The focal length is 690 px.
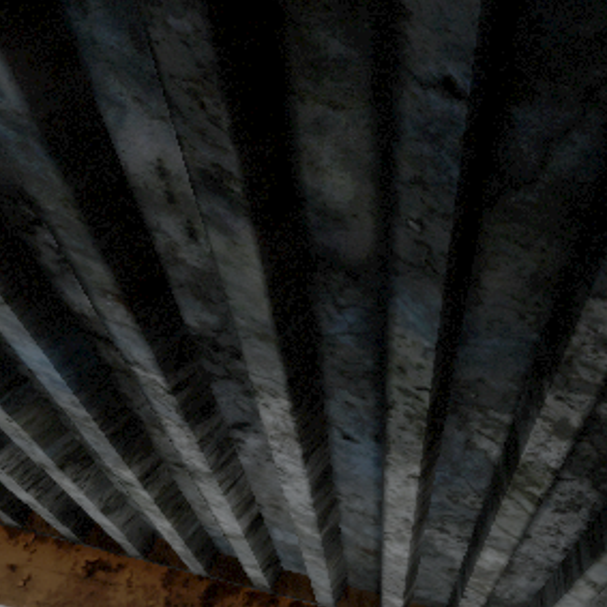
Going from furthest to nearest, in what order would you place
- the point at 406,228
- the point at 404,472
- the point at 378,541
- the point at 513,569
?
the point at 378,541
the point at 513,569
the point at 404,472
the point at 406,228

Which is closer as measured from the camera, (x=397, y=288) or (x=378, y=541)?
(x=397, y=288)

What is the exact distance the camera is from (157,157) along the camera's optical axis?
2.15 meters

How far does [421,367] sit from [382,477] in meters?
1.14

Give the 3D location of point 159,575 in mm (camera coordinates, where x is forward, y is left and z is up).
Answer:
(5465, 1149, -2197)

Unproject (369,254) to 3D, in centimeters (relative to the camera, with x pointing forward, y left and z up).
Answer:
(213, -21, 14)

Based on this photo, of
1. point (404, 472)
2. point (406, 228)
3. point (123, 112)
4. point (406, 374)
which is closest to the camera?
point (406, 228)

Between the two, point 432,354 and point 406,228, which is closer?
point 406,228

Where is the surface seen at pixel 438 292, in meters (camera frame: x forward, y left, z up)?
(1.89, -0.38, 0.02)

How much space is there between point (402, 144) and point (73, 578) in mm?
5117

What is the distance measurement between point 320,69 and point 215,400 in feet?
6.01

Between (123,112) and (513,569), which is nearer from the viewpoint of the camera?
(123,112)

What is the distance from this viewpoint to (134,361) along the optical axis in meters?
2.80

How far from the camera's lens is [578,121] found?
156 centimetres

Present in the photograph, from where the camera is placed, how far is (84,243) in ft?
7.52

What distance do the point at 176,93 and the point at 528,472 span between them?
1734 millimetres

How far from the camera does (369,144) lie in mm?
1830

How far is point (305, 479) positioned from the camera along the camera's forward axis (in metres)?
3.20

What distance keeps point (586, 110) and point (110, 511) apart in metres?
4.21

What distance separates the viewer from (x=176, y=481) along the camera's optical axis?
427cm

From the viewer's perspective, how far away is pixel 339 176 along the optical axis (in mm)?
1945

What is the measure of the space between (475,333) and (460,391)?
36 cm

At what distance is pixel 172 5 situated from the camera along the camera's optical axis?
5.09 ft
